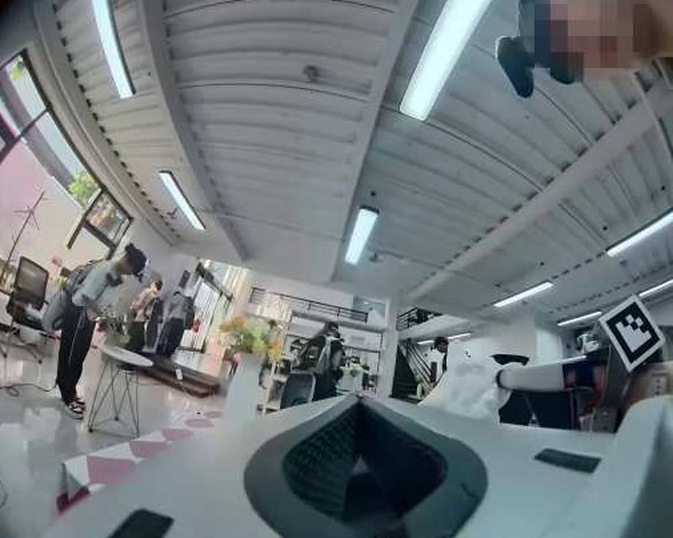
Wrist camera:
I need to know which is nearer the camera, the tissue at (471, 385) or the point at (473, 229).
=> tissue at (471, 385)
Judging by depth only, is the point at (407, 109) nearer to the viewer than the point at (453, 231)?
=> yes
Estimate depth: the point at (331, 140). Use feet. A rough figure will do. Digits only.
=> 6
Along the viewing direction, how far away is the point at (412, 168)? Use feet. A rough figure will do. Digits only.
=> 6
